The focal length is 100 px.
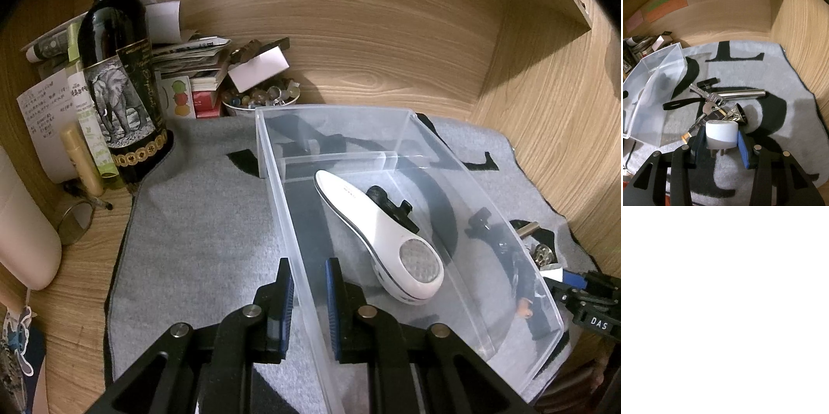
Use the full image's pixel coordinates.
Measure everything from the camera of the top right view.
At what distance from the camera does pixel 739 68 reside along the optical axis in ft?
0.735

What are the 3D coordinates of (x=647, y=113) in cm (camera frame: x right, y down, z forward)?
(-11.8, 1.5, 11.2)

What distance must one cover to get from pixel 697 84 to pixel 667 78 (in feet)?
0.223

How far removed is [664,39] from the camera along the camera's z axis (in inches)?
10.89

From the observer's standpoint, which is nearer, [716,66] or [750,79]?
[750,79]

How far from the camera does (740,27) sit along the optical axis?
0.305m

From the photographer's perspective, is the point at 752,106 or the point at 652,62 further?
the point at 652,62

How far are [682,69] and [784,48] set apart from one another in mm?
319

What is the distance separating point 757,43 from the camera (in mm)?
271

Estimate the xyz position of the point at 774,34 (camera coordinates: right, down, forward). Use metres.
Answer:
(0.189, -0.263, 0.270)

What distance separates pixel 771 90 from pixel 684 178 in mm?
189

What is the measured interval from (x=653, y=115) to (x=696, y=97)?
3.55 inches

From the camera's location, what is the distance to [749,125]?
0.141 meters

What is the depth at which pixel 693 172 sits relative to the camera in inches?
4.12

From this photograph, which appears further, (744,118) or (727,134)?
(744,118)

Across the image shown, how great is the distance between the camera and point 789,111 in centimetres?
14.4

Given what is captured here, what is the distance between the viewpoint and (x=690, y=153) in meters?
0.071
